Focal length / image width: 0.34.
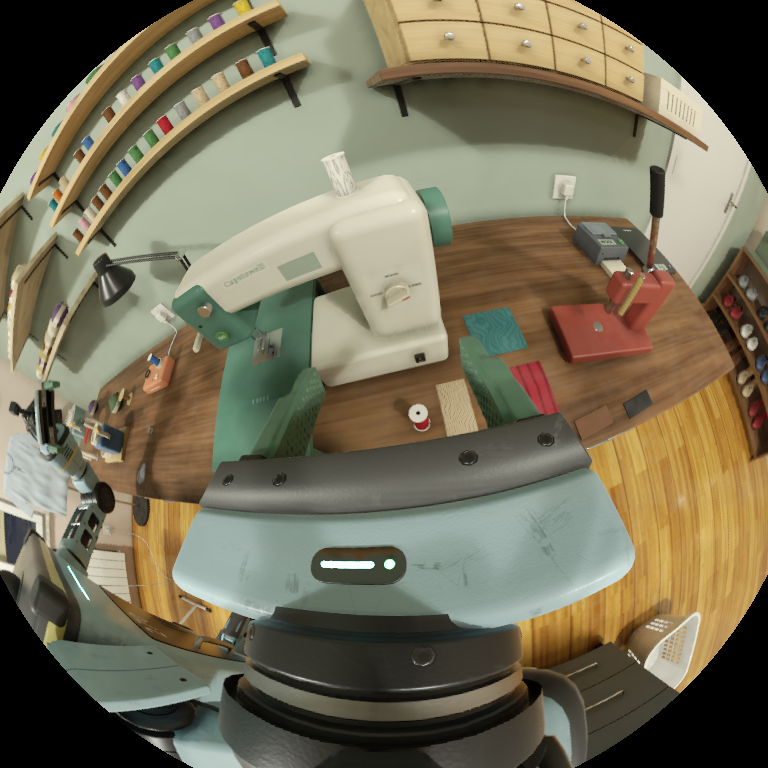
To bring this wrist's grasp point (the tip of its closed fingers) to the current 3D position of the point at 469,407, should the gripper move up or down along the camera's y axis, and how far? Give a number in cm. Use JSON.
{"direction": "down", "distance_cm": 4.8}

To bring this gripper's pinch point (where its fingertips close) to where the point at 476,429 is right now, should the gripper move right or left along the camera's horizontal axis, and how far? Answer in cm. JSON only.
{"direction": "right", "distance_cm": 14.1}

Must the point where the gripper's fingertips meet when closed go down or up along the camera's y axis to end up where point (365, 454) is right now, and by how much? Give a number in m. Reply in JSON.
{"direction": "down", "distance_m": 0.029}

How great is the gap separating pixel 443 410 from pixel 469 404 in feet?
0.143

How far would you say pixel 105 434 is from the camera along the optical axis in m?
0.515

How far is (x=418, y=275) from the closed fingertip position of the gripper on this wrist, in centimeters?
19.4

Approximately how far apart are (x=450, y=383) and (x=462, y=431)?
0.277ft

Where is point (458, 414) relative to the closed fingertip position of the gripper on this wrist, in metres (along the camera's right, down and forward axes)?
(0.116, 0.059, 0.244)

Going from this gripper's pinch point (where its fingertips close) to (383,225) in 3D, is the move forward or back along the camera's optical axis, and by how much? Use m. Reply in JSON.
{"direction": "forward", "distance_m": 0.079}

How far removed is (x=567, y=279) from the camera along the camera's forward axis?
1.490ft

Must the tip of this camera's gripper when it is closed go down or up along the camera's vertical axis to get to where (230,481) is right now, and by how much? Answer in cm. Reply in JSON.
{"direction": "down", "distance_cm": 4.1}

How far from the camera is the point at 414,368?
45.4cm

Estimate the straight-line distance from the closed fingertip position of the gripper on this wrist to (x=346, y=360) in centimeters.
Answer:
26.4

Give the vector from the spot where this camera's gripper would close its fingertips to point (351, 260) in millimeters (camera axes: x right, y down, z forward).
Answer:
(-39, -128, 114)

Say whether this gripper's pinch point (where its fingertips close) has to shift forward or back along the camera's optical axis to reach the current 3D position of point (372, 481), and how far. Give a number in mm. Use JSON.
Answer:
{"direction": "back", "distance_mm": 94}

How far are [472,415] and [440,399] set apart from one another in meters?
0.059

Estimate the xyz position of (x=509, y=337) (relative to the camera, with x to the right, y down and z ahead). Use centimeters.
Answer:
(23.0, -8.5, 43.0)

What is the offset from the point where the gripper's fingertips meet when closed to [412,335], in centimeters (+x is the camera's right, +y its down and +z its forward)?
(4.1, -6.5, 24.1)

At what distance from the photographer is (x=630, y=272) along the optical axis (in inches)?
9.21

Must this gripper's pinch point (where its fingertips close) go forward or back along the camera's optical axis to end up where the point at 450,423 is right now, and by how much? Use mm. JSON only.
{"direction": "forward", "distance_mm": 241}
